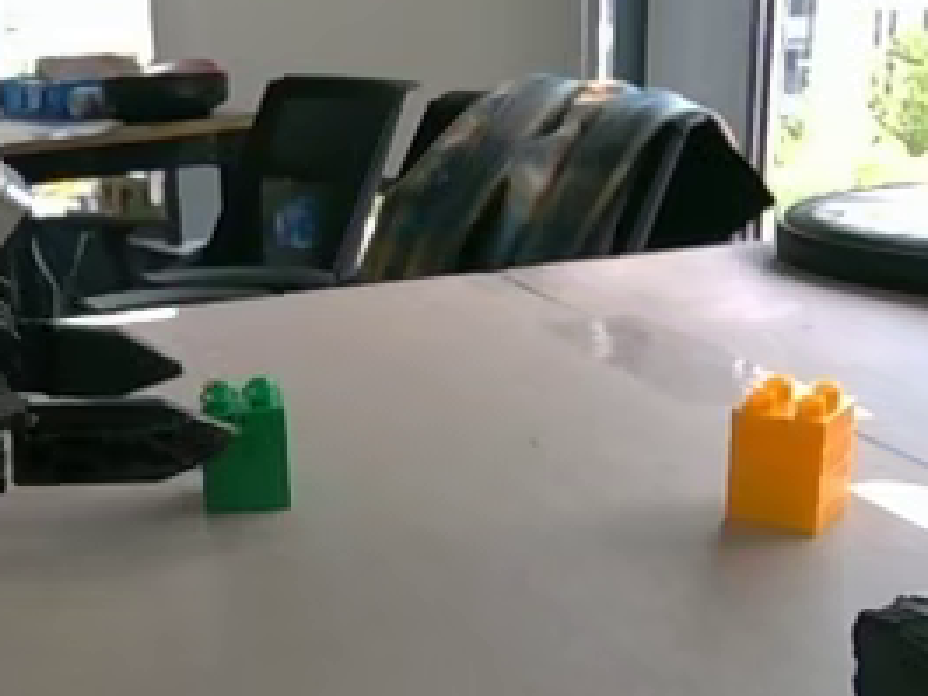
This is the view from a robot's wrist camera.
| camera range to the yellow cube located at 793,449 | 41.7 cm |
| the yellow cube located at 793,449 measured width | 3.6 cm |
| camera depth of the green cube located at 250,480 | 47.3 cm |
